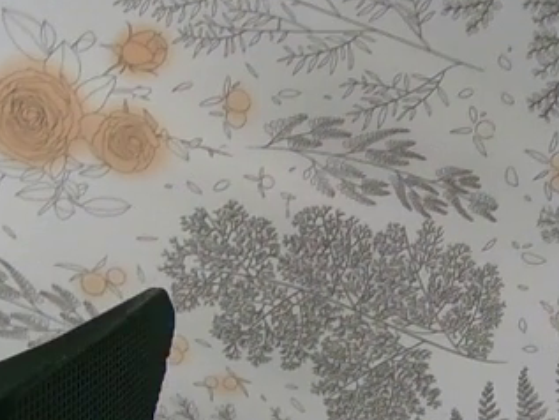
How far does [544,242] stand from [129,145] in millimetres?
187

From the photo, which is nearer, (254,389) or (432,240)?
(432,240)

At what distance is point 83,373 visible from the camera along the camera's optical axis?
0.357ft

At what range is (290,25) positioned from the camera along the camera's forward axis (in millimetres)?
292

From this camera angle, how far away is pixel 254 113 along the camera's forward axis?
11.88 inches

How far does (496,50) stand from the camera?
11.14 inches

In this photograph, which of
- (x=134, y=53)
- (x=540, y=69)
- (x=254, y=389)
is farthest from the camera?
(x=254, y=389)

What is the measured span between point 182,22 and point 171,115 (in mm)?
39

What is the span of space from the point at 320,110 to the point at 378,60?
0.032 m

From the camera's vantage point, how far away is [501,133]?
0.951 feet

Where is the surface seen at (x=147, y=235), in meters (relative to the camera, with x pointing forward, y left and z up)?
(0.319, 0.058, -0.011)

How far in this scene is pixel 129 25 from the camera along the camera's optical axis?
0.300 meters

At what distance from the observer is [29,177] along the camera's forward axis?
12.60 inches

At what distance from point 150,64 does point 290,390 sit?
0.160 m

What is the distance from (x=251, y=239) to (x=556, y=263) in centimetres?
13.8

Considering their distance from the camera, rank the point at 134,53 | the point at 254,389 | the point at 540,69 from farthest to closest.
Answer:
the point at 254,389
the point at 134,53
the point at 540,69

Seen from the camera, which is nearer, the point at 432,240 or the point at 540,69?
the point at 540,69

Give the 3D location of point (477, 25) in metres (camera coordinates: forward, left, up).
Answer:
(0.282, -0.083, 0.077)

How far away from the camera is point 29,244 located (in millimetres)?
327

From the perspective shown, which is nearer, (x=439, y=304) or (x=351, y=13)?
(x=351, y=13)

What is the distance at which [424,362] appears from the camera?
1.037 ft

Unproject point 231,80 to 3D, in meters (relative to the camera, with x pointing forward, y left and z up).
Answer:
(0.300, 0.019, 0.055)

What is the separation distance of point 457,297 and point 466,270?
0.013 metres
